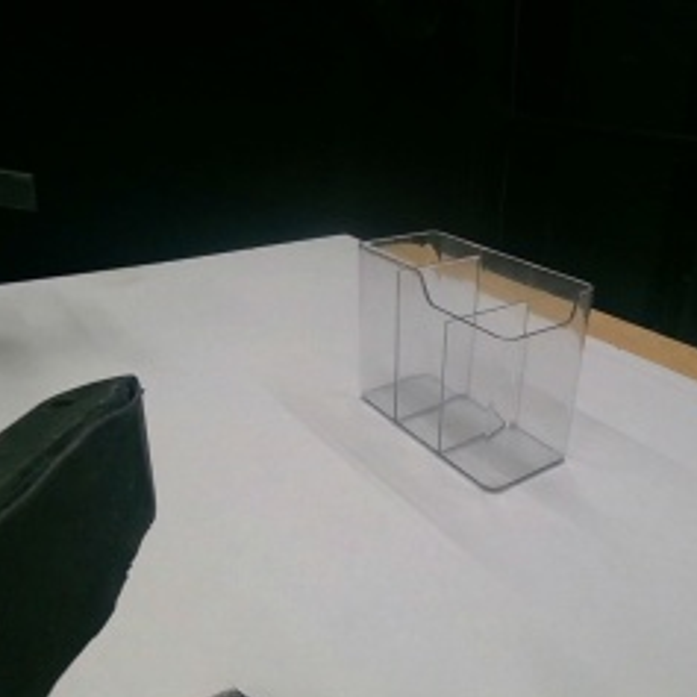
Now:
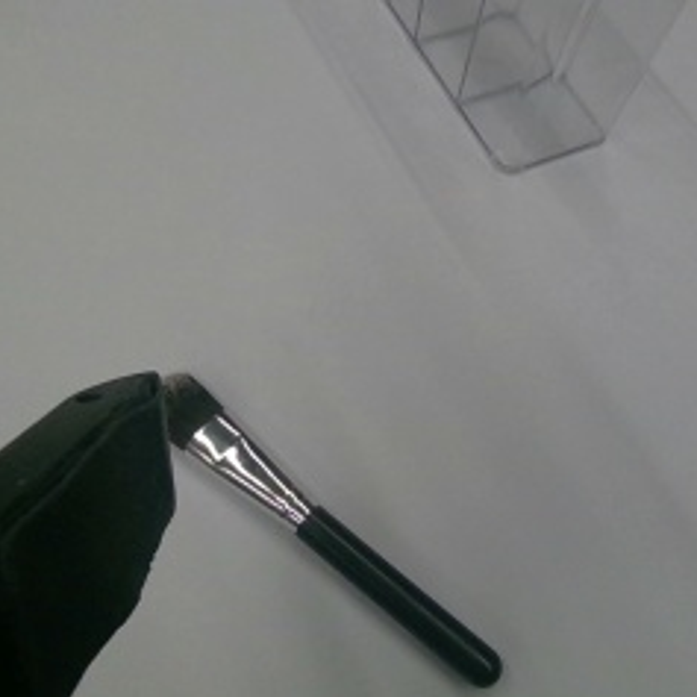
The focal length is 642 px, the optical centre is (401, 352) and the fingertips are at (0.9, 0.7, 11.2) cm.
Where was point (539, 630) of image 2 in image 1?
out of view
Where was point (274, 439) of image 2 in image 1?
out of view
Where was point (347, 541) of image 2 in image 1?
out of view
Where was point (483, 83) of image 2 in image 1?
[456, 438]
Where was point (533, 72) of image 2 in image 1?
[491, 425]
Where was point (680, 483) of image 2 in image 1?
out of view
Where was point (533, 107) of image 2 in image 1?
[499, 446]
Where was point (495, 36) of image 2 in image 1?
[457, 410]
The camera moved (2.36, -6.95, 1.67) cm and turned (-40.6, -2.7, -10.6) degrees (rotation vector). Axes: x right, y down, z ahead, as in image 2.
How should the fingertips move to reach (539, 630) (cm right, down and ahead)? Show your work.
Match in image 1: out of view, so can't triangulate
Depth by eye ≈ 20.5 cm
Right of the camera = (x − centre x) × depth / focal length = (539 − 401) × 20.5 / 642 = 4.4 cm
Down from the camera = (y − centre y) × depth / focal length = (630 − 352) × 20.5 / 642 = 8.9 cm
Offset = (right, down, depth) − fingertips = (4.4, 8.9, 20.5) − (0.9, 0.7, 11.2) = (3.5, 8.2, 9.3) cm
Is that point where the fingertips would close? no
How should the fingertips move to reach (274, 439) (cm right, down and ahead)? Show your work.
Match in image 1: out of view, so can't triangulate
Depth by eye ≈ 21.9 cm
Right of the camera = (x − centre x) × depth / focal length = (274 − 401) × 21.9 / 642 = -4.3 cm
Down from the camera = (y − centre y) × depth / focal length = (439 − 352) × 21.9 / 642 = 3.0 cm
Offset = (right, down, depth) − fingertips = (-4.3, 3.0, 21.9) − (0.9, 0.7, 11.2) = (-5.2, 2.3, 10.7) cm
Is that point where the fingertips would close? no
